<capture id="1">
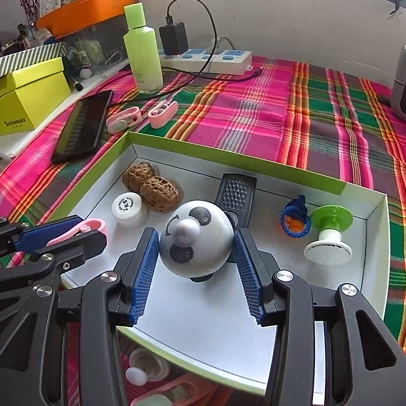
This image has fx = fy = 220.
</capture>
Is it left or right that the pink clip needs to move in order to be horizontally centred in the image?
right
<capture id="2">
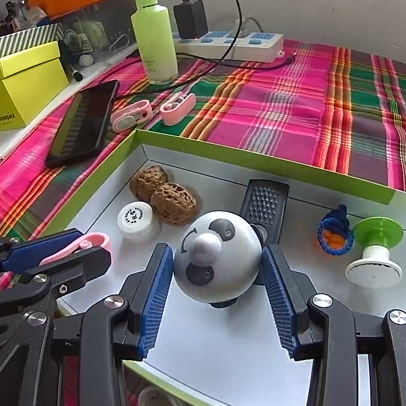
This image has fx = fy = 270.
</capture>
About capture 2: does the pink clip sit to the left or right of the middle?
left
